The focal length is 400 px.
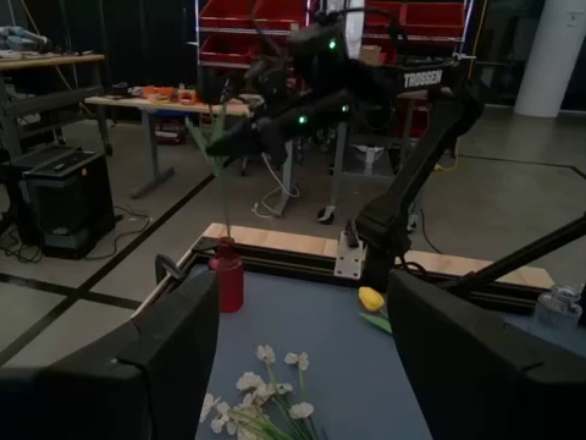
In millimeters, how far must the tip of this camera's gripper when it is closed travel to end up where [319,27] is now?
463

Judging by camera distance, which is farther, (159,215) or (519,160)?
(519,160)

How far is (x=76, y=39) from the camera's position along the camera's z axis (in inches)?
166.02

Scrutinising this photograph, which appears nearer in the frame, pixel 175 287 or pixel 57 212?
pixel 175 287

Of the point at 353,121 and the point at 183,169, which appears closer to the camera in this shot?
the point at 353,121

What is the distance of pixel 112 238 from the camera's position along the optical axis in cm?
255.9

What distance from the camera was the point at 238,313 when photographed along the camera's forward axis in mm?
675

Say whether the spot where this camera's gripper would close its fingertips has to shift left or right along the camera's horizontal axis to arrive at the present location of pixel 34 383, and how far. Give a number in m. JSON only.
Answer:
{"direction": "left", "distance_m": 0.027}

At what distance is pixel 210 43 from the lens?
4.06 metres

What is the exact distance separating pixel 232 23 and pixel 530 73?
4279 mm

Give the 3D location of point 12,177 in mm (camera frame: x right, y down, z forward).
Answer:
(-1626, -245, 2199)

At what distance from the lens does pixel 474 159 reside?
4.45 metres

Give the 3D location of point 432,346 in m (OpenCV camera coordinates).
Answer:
(0.030, 0.027, 0.085)

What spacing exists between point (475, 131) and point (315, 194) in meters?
3.31

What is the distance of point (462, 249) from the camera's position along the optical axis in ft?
8.54

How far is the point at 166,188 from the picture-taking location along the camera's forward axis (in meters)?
3.37

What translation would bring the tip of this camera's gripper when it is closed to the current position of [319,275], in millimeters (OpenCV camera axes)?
(45, 88, 666)

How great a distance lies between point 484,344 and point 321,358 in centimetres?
55.7

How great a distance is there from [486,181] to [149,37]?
373.2 centimetres

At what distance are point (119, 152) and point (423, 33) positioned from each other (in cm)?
331.2

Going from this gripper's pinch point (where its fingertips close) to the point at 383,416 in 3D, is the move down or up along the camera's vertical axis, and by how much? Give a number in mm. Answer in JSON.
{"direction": "down", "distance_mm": 232}

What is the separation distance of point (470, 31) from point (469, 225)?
212.0 cm

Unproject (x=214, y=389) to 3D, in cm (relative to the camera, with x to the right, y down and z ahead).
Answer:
(-10.8, 23.1, 53.1)

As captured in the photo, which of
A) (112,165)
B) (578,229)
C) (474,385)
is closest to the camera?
(474,385)

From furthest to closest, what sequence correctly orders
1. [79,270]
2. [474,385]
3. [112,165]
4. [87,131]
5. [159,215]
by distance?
1. [87,131]
2. [112,165]
3. [159,215]
4. [79,270]
5. [474,385]

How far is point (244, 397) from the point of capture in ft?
1.71

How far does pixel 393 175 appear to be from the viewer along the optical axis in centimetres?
312.5
